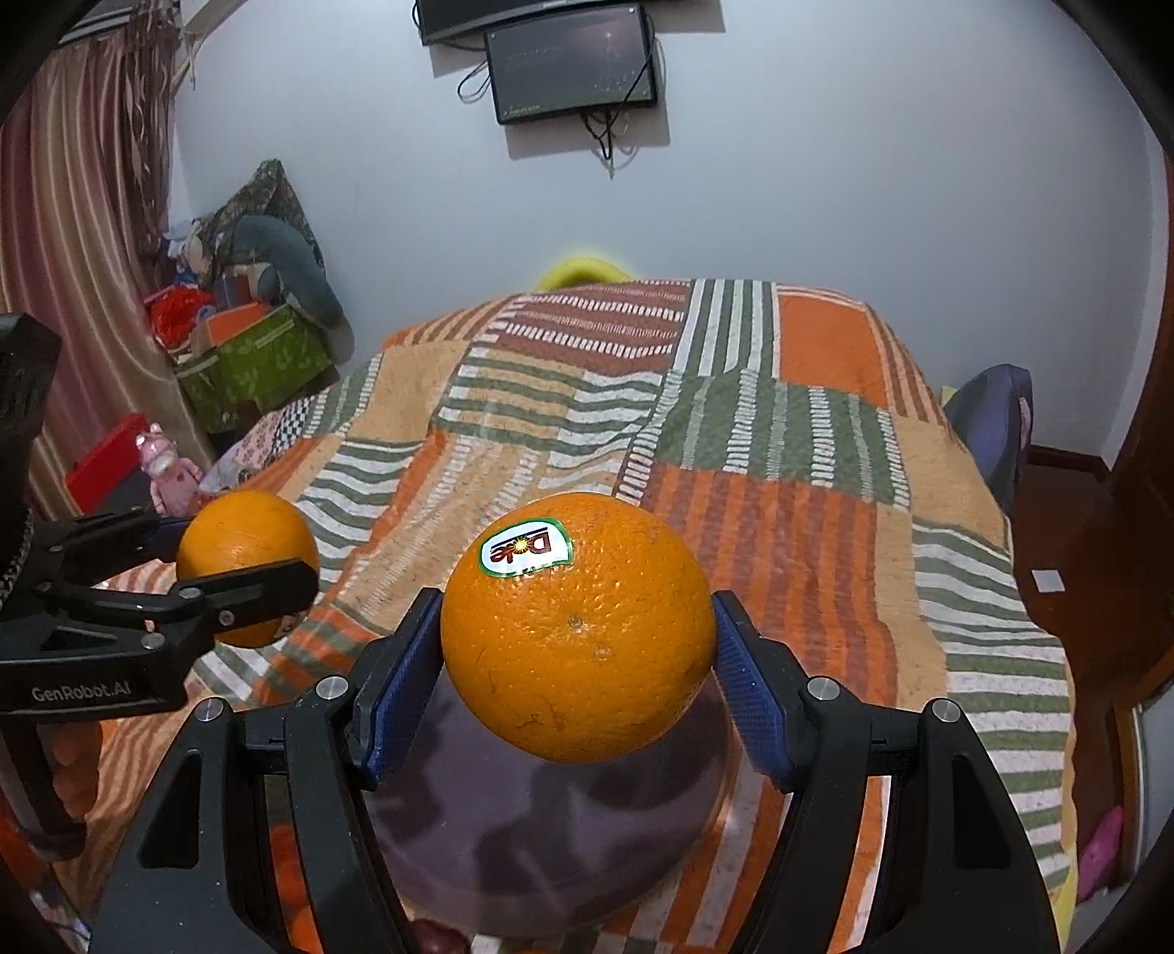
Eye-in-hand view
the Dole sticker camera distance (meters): 0.096
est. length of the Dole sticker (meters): 0.021
